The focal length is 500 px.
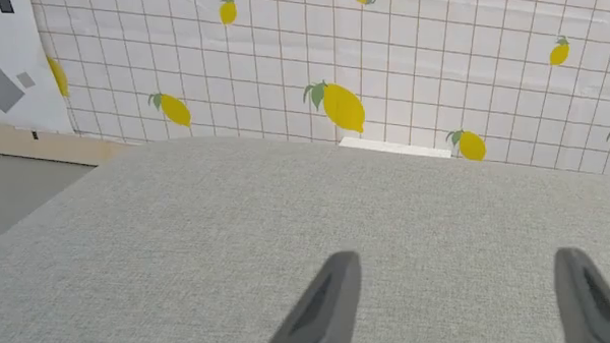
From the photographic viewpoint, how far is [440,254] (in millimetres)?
308

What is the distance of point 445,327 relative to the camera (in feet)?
0.83

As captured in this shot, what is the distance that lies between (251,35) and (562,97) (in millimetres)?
584

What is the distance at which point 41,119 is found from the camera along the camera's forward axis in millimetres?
1219

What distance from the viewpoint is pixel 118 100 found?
3.738ft

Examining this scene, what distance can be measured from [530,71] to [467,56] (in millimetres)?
119

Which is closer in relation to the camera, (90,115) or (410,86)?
(410,86)

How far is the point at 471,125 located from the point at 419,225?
651 mm

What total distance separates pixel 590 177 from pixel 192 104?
838 millimetres

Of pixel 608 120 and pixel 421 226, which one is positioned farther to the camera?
pixel 608 120

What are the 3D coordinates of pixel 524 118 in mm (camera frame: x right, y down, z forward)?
(411, -108, 895)

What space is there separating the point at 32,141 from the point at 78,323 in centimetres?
107.5

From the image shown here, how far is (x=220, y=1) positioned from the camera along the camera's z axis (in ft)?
3.21

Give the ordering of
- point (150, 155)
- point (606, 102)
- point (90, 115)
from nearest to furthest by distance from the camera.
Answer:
point (150, 155) → point (606, 102) → point (90, 115)

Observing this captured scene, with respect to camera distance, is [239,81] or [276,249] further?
[239,81]

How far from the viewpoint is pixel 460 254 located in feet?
1.00

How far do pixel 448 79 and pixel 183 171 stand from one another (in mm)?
609

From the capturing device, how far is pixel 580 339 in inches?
2.99

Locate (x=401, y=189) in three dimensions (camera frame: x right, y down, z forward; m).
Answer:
(0.075, 0.013, 0.393)

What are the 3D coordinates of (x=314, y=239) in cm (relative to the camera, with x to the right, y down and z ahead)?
(0.6, 4.5, 33.7)

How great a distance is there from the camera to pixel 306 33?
0.95m

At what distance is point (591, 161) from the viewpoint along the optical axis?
88.5 centimetres

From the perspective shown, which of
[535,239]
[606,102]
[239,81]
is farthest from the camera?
[239,81]
